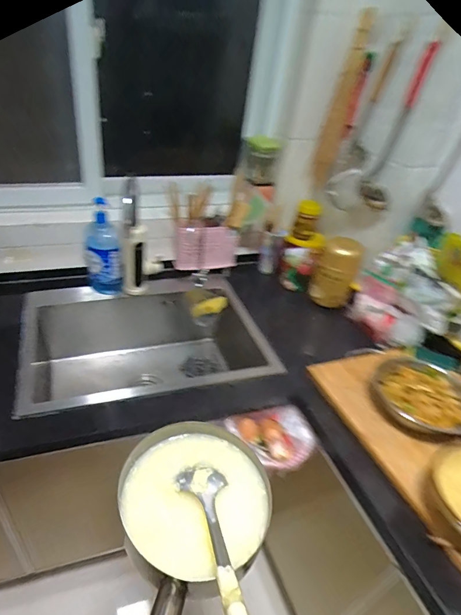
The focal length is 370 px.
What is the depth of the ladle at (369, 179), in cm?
87.7
